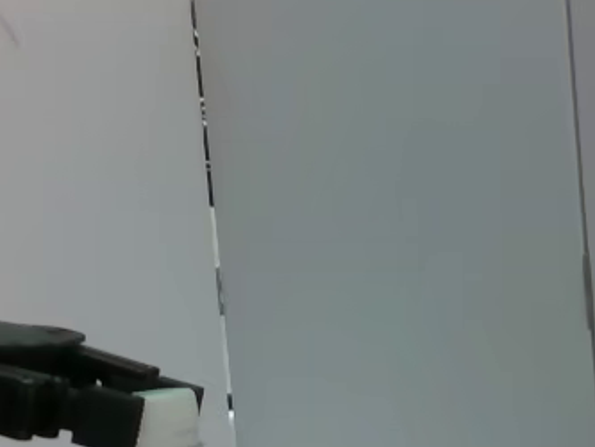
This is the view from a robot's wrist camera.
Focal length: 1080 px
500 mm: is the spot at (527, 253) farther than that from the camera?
yes
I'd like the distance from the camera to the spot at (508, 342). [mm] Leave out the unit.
726
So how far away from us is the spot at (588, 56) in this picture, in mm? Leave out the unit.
662
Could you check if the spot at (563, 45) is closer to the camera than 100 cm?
yes
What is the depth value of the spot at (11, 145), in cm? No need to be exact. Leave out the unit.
88
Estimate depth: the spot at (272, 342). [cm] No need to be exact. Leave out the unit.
93
